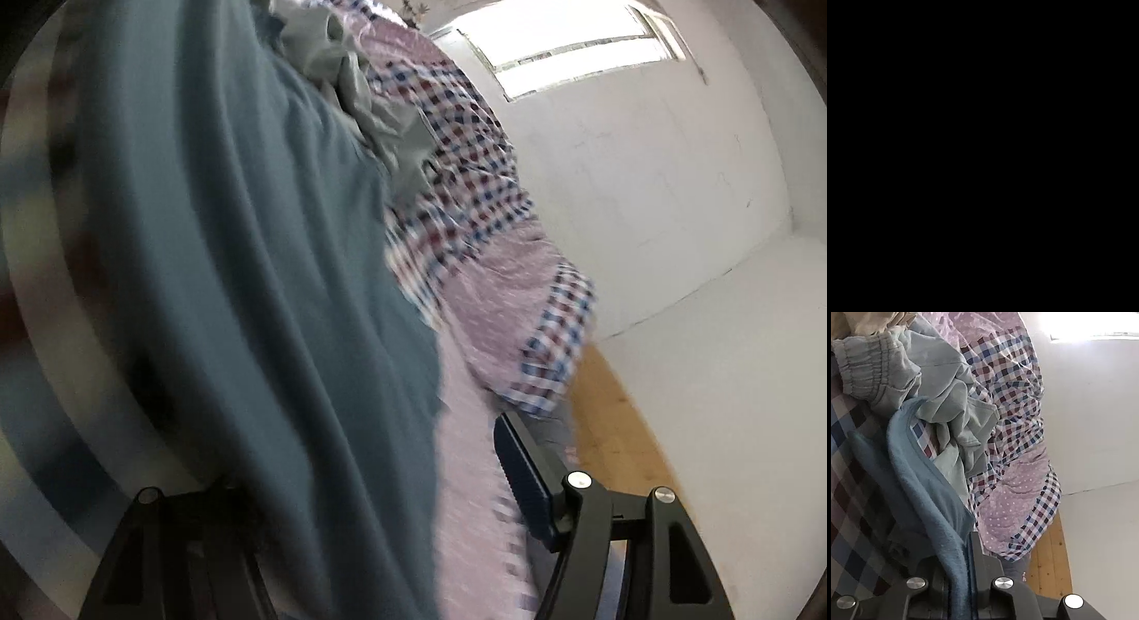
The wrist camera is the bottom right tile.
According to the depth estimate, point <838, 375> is 213mm from the camera.
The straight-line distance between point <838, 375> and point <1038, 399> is 957mm.
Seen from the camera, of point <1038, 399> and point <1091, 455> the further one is point <1091, 455>.
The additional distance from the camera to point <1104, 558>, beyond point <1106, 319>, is 209mm.
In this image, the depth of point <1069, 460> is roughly 1573mm.
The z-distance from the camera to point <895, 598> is 63mm.
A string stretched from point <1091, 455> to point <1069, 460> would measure 175mm.
